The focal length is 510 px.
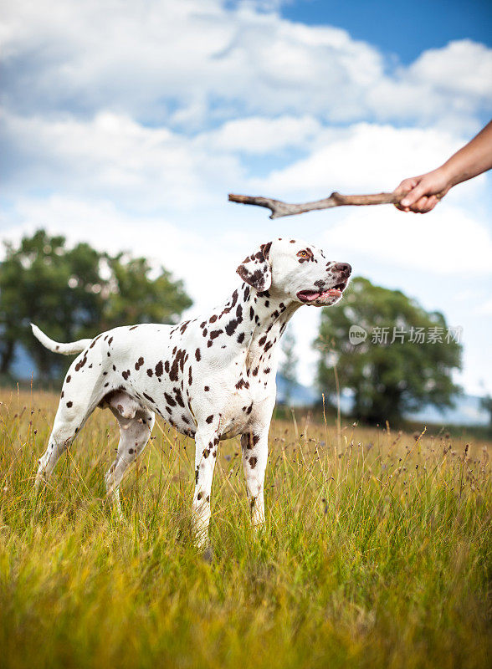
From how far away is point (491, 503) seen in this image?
4828 millimetres

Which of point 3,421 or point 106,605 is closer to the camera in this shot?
point 106,605

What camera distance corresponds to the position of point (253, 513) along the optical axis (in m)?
4.07

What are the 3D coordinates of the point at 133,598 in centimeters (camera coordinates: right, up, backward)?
(-63, -147, -284)

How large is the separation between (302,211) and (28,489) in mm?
3558

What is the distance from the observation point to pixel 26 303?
1687 inches

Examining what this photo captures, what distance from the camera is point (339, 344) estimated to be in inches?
1626

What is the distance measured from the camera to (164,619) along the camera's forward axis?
8.28 ft

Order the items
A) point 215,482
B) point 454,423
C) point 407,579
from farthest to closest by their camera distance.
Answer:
point 454,423
point 215,482
point 407,579

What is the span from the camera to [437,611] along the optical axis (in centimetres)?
293

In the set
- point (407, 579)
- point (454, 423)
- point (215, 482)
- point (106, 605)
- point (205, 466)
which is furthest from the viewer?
point (454, 423)

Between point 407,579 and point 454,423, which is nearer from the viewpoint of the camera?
point 407,579

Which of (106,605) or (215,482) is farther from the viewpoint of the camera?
(215,482)

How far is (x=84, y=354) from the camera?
218 inches

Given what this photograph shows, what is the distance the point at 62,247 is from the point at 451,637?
49.3 meters

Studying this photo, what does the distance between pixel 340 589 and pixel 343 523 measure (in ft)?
3.65

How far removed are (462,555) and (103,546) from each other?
2439 mm

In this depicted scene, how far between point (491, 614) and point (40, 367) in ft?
130

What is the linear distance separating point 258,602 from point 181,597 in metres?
0.46

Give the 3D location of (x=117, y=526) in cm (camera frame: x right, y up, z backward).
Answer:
(-97, -145, -385)

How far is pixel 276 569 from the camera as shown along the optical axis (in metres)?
3.30

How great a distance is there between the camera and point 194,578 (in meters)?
3.21

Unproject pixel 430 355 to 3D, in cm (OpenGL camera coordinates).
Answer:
(1614, -187, -4444)
